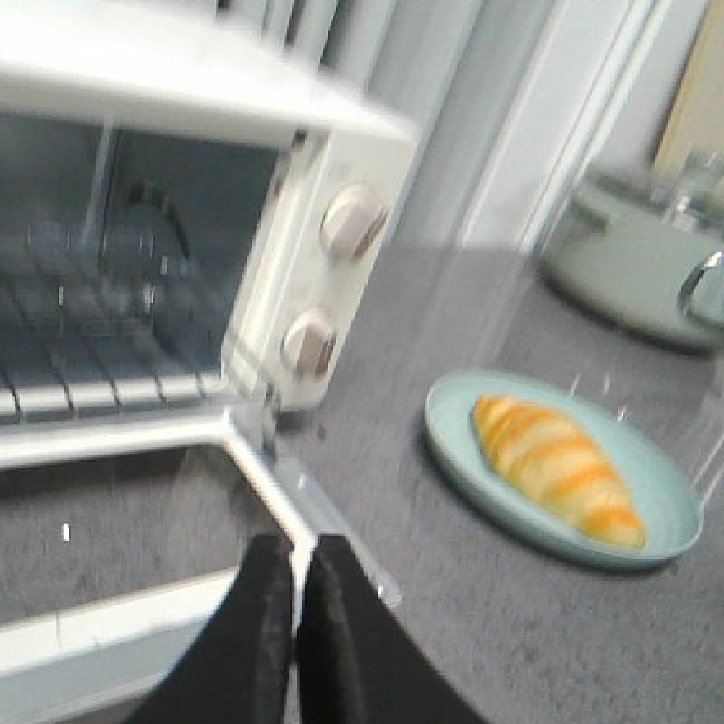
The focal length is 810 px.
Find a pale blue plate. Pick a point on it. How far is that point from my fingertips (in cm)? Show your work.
Where the fingertips would meet: at (299, 594), depth ≈ 11.6 cm
Pale blue plate: at (667, 498), depth ≈ 59.7 cm
Forward = object depth - fingertip depth = 59.7 - 11.6 = 48.1 cm
Right of the fingertips ≈ 26.6 cm
Down from the fingertips ≈ 6.6 cm
Straight-line distance = sqrt(forward^2 + right^2 + down^2) = sqrt(48.1^2 + 26.6^2 + 6.6^2) = 55.4 cm
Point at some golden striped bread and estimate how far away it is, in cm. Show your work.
Pixel: (541, 452)
Opposite edges: (476, 402), (643, 528)
Span in pixels = sqrt((643 - 476)^2 + (528 - 402)^2) = 209 px
Physical span ≈ 14.3 cm
Distance = focal length * physical span / span in pixels = 810 * 14.3 / 209 = 55.4 cm
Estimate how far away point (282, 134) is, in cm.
39.1
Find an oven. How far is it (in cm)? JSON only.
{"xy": [83, 230], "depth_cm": 57.4}
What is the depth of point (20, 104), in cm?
32.4
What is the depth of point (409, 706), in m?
0.072
